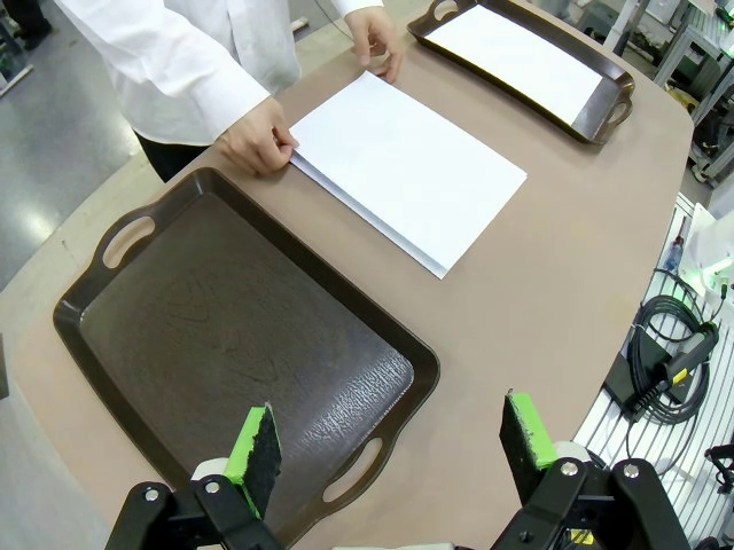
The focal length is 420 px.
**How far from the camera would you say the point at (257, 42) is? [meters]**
~0.592 m

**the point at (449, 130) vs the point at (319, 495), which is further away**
the point at (449, 130)

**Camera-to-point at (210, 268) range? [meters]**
~0.465 m

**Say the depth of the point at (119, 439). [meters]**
~0.387 m

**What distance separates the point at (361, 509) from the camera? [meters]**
~0.379 m

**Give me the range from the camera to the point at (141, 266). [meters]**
~0.462 m

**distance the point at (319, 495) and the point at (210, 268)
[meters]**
~0.282 m

